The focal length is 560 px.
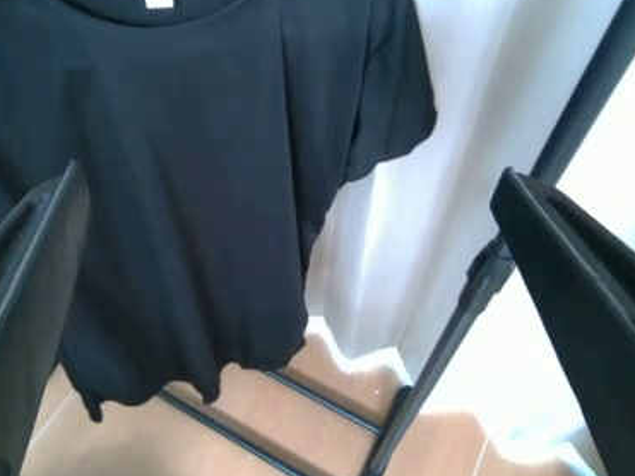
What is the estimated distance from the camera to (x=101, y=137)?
501mm

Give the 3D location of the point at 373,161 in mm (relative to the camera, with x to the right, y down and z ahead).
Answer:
(67, -94, 690)

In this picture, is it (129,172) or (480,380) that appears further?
(480,380)

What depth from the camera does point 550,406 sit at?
3.586ft

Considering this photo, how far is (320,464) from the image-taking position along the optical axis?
1.281 meters

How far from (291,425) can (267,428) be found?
0.187 feet

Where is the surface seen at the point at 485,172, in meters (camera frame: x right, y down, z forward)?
(0.214, -0.086, 0.738)

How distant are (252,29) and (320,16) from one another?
6.5 centimetres

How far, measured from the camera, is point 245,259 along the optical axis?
0.716 metres

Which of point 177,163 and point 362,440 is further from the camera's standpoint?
point 362,440

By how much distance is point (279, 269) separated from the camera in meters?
0.740

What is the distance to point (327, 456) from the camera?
1.295 meters

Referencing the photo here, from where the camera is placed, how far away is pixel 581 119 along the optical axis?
0.391m

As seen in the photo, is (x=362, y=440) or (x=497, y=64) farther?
(x=362, y=440)

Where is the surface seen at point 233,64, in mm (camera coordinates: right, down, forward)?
(-77, -159, 491)

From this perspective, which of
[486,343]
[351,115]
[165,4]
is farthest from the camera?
[486,343]

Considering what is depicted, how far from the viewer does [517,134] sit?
663mm

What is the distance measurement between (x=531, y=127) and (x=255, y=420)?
948mm

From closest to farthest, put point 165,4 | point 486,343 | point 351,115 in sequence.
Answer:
1. point 165,4
2. point 351,115
3. point 486,343

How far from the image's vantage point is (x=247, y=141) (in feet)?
1.853

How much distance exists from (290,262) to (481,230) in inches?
11.45

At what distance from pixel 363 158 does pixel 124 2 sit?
34.6 cm

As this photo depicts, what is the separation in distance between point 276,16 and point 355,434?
109.8 cm
